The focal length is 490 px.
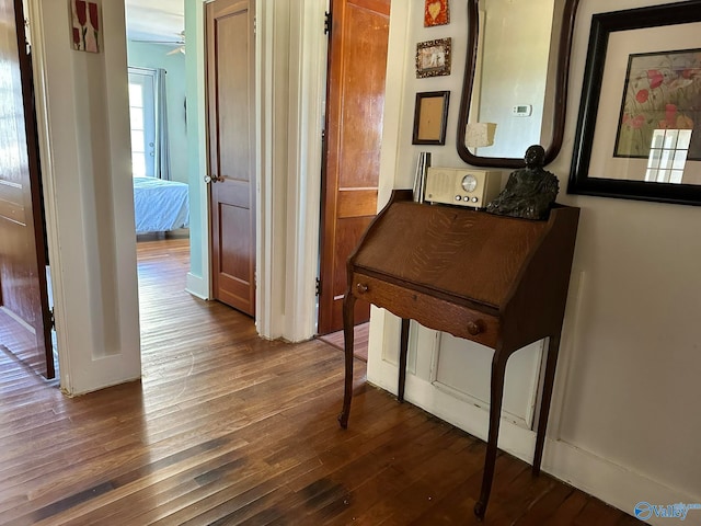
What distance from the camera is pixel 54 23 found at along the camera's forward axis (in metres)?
2.00

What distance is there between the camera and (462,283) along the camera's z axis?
1.65m

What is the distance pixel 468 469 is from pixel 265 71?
2291 millimetres

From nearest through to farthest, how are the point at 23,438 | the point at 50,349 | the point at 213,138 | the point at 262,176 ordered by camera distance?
the point at 23,438
the point at 50,349
the point at 262,176
the point at 213,138

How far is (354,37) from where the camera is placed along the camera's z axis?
2877 mm

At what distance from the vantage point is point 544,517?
5.53ft

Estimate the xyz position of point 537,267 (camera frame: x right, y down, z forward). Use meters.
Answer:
(0.60, 0.02, 1.57)

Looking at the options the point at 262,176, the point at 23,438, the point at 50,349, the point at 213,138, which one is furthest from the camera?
the point at 213,138

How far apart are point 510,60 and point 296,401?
1.76m

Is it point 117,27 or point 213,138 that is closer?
point 117,27

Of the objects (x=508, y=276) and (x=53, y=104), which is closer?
(x=508, y=276)

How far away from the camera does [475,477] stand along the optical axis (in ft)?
6.18

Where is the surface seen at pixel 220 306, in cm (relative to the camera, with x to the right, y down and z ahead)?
(-98, 33, 368)

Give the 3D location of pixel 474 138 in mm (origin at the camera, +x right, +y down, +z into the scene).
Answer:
(497, -497, 1953)

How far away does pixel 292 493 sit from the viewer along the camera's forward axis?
1.74 m

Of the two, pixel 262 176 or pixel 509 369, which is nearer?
pixel 509 369

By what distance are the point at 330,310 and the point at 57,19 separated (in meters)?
2.08

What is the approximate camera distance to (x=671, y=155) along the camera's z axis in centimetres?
151

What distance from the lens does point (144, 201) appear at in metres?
5.60

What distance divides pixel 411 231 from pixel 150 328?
209 cm

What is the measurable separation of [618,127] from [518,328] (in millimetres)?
743

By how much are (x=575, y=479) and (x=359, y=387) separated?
3.58 ft

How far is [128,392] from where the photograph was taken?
237cm
